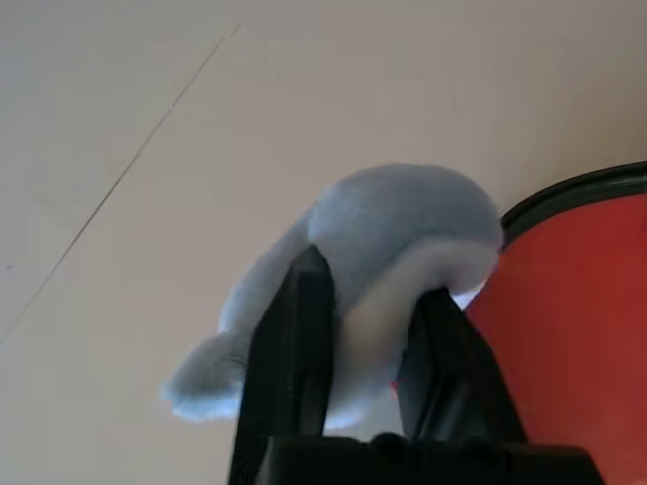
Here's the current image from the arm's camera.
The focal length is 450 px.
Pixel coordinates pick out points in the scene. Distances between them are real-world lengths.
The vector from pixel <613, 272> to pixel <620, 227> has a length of 0.02 m.
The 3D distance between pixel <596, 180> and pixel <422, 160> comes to 0.08 m.
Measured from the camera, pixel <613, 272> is 0.18 m away.
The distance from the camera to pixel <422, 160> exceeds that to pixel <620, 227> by 0.05 m.
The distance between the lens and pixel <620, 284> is 0.18 m.
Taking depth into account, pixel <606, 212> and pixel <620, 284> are 0.03 m apart.
